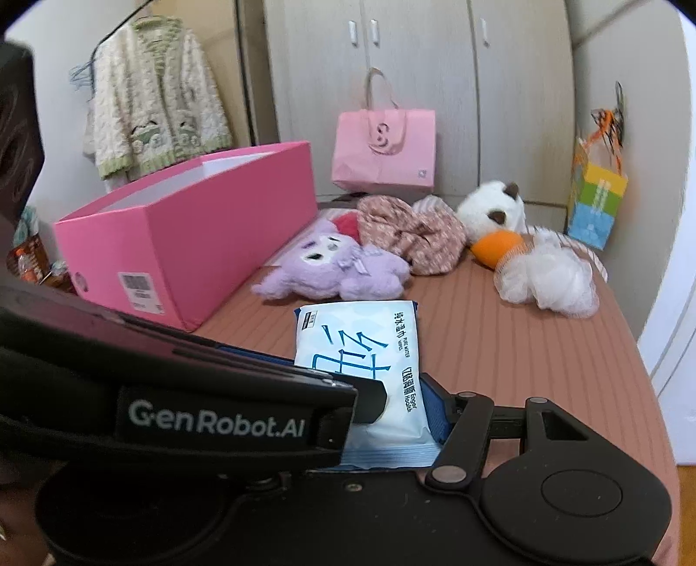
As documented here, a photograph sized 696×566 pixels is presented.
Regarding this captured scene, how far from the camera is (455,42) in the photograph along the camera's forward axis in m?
0.731

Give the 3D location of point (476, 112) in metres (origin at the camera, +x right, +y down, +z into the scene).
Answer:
(0.404, -0.632, 0.856)

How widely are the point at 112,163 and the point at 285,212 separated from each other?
2.886ft

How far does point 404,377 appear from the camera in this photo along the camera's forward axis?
5.42 inches

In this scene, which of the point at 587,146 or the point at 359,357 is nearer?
the point at 359,357

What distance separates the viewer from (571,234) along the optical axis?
63.8 centimetres

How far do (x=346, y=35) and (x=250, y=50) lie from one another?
0.470 m

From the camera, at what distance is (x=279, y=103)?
982mm

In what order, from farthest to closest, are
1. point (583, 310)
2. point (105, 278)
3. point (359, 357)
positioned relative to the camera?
point (105, 278) → point (583, 310) → point (359, 357)

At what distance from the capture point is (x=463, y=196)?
1031mm

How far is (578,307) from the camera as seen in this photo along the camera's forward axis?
0.687 ft

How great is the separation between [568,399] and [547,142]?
1054mm

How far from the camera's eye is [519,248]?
24.2 centimetres

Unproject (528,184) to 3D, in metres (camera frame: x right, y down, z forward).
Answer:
(0.608, -0.427, 0.942)

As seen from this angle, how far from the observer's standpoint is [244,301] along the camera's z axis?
0.916 ft

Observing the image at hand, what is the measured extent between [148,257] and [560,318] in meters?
0.321

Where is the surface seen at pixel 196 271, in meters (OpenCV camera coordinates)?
(-0.126, -0.030, 0.240)

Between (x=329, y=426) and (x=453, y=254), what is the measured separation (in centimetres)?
24.9

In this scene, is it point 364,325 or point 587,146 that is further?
point 587,146

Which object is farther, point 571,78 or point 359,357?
point 571,78

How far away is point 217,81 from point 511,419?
1.484 m

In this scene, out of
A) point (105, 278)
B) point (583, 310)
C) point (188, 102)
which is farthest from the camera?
point (188, 102)

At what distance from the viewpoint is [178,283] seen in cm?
22.2
